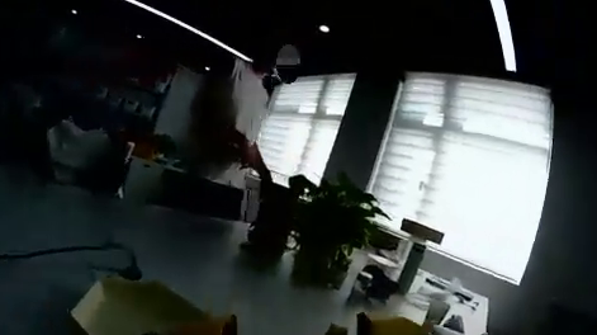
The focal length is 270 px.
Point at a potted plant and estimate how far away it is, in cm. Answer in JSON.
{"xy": [332, 225], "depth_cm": 87.7}
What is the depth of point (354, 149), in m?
2.873
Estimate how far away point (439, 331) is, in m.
0.195
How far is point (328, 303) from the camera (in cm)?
67.6
